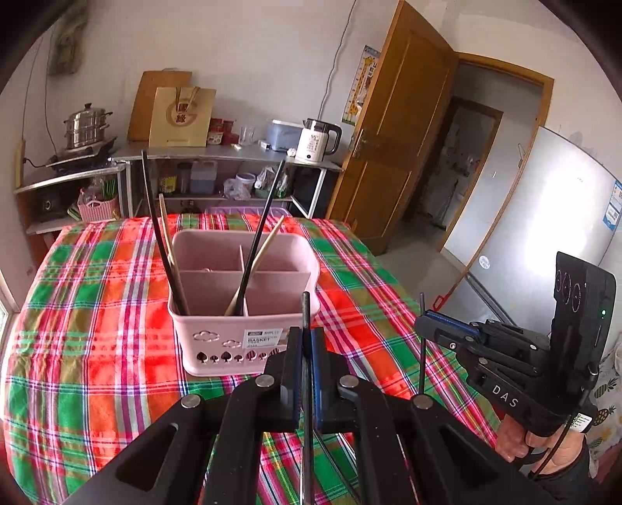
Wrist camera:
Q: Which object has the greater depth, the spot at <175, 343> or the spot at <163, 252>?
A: I'd go with the spot at <175, 343>.
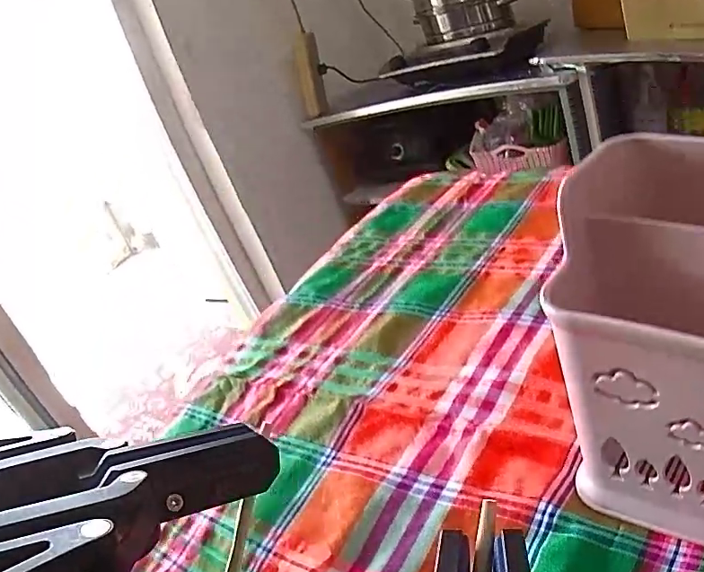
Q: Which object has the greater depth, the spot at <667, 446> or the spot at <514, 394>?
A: I'd go with the spot at <514, 394>.
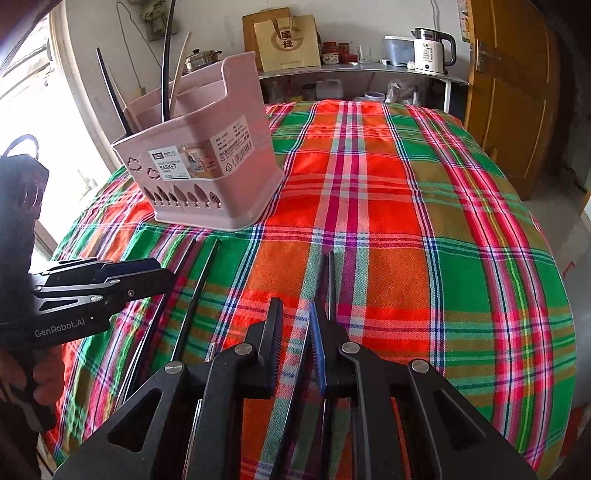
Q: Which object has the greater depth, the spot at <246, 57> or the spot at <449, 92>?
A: I'd go with the spot at <449, 92>.
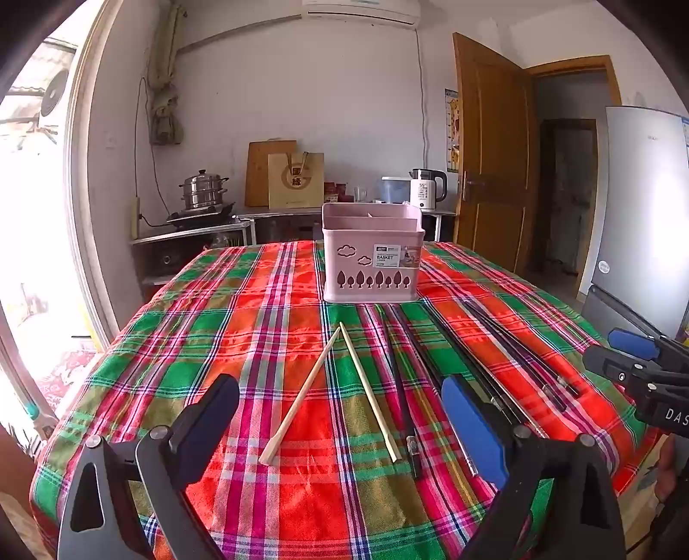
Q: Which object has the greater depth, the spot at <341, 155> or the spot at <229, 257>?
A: I'd go with the spot at <341, 155>.
